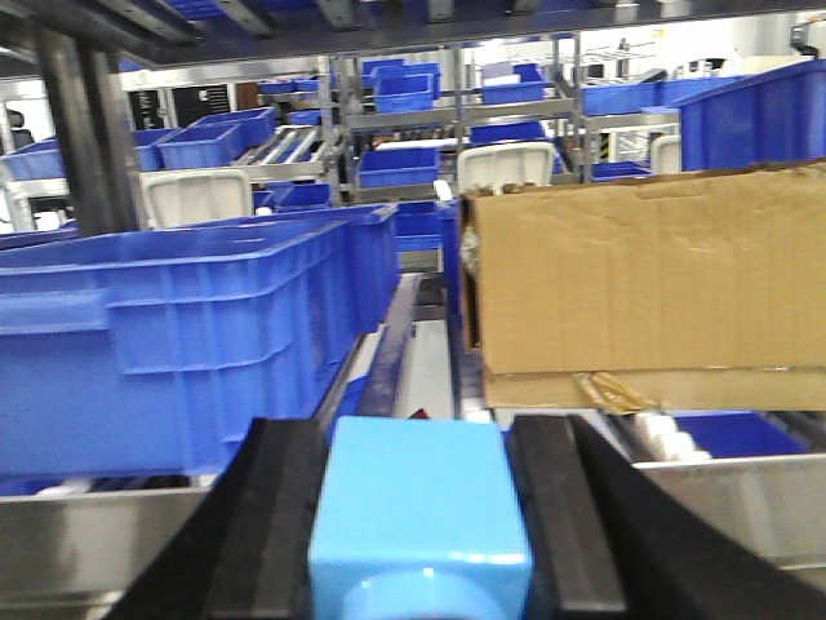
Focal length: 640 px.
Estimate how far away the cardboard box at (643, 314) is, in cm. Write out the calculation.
Physical size ~ 18.6 cm
Edge pixels: (643, 180), (643, 407)
Size in pixels = 407 - 180 = 227 px
Distance from the camera = focal length * physical size / size in pixels = 640 * 18.6 / 227 = 52.4 cm
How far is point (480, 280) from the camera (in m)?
0.52
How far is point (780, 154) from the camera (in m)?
0.86
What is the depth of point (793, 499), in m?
0.42
